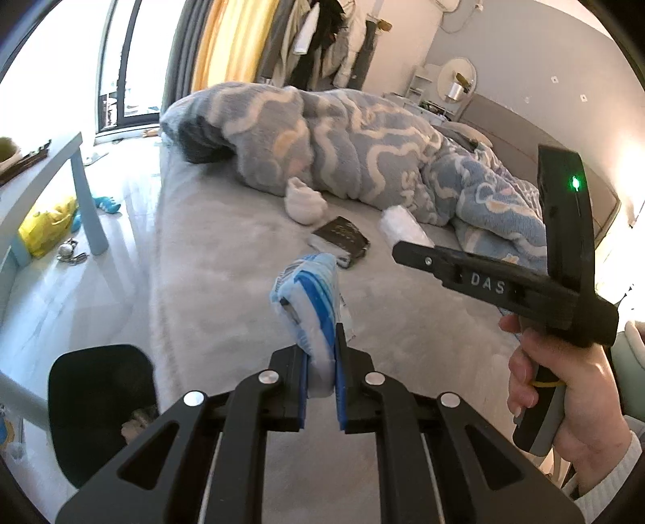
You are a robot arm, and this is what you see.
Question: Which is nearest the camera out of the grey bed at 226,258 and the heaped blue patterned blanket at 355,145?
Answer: Looks like the grey bed.

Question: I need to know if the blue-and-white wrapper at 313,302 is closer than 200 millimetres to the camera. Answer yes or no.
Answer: Yes.

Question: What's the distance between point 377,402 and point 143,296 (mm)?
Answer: Just about 782 millimetres.

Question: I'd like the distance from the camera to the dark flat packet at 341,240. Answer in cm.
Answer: Somewhere near 28 centimetres.

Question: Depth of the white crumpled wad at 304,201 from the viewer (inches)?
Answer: 12 inches.

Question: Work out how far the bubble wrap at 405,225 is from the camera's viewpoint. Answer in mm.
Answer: Somewhere near 199 millimetres.

